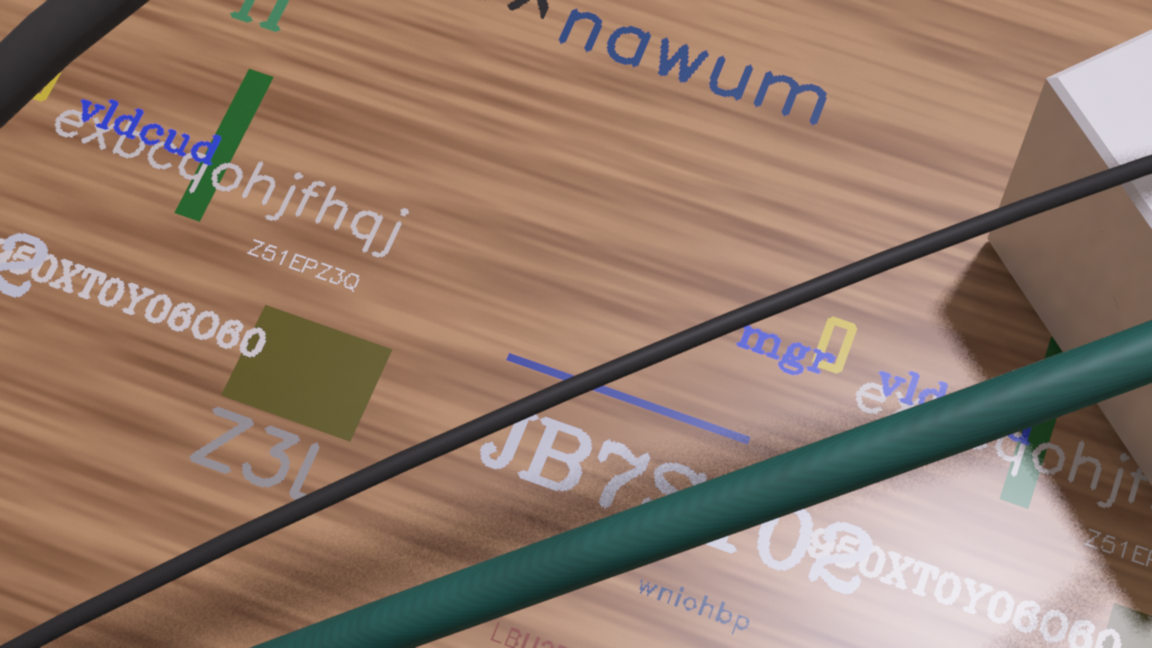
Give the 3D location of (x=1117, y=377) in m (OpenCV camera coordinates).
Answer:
(0.094, 0.009, 0.384)

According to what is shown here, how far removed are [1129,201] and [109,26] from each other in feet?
0.923

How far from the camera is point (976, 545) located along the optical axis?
640 mm

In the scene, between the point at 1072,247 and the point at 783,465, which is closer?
the point at 783,465

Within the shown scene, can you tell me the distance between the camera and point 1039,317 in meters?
0.671

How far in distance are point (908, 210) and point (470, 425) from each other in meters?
0.318

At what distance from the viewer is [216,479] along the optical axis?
2.128ft

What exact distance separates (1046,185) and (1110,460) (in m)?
0.088

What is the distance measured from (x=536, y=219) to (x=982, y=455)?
0.154 metres

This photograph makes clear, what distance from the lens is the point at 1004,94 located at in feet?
2.311

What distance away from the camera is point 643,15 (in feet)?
2.352

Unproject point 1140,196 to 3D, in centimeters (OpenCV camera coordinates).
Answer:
(14.8, -3.4, 57.7)

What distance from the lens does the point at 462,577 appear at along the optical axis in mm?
392

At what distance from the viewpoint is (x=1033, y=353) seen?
0.666 m

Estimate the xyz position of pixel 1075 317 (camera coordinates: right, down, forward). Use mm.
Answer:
(146, -2, 644)

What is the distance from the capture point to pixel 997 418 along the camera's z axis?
0.382 metres

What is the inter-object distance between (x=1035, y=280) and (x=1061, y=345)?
0.070ft

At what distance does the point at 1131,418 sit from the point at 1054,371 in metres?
0.267

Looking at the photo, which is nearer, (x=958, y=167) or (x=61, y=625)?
(x=61, y=625)

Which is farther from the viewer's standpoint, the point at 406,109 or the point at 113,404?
the point at 406,109

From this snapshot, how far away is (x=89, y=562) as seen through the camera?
25.12 inches

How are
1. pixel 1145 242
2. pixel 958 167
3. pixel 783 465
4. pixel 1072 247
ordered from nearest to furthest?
pixel 783 465 → pixel 1145 242 → pixel 1072 247 → pixel 958 167

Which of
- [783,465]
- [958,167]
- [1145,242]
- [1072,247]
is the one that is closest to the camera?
[783,465]
